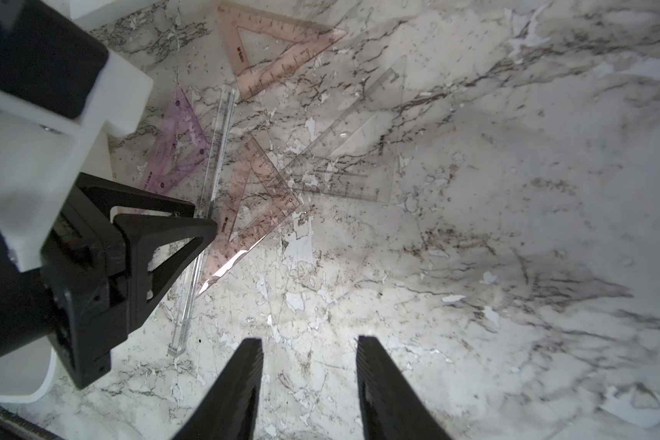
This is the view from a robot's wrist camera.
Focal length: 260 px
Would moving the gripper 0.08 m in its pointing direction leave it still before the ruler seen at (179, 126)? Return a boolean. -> true
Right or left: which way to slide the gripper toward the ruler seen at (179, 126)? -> left
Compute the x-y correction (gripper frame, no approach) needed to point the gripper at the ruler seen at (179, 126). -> left by 0.108 m and up by 0.048 m
